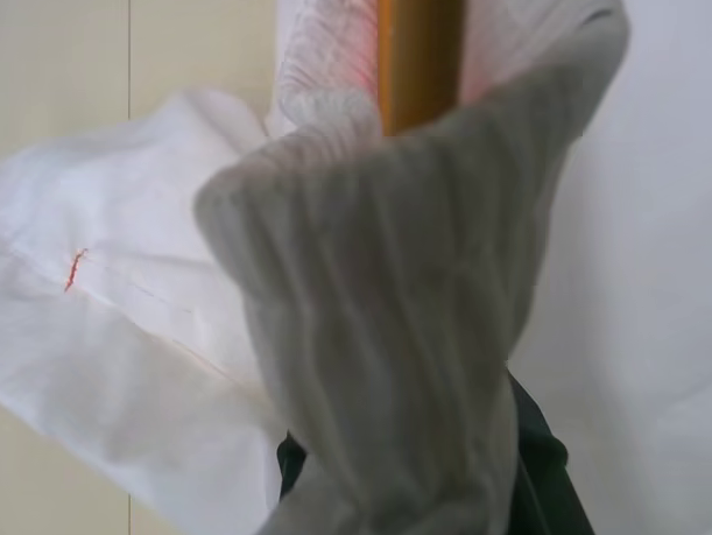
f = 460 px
Estimate how far from the lens the point at (321, 275) is. Answer in a sentence. Looking through the camera, the point at (321, 275) is about 6.8 centimetres away.
Depth estimate for the point at (335, 413), please. Answer in a sentence. The picture puts the point at (335, 413) at a depth of 6.7 centimetres.
Which is farther from the spot the photo was taken from, the point at (455, 281) or the point at (125, 58)? Answer in a sentence. Looking at the point at (455, 281) and the point at (125, 58), the one further back is the point at (125, 58).
How far would I have to move to get from the point at (132, 81) to the point at (388, 319) in a straight line? Answer in a sentence. The direct distance between the point at (132, 81) and the point at (388, 319) works out to 23.2 centimetres.
What depth does the camera see the point at (388, 319) at? Answer in a sentence. From the viewpoint of this photo, the point at (388, 319) is 6.7 centimetres away.
More than 40 centimetres between the camera and the point at (132, 81)? no
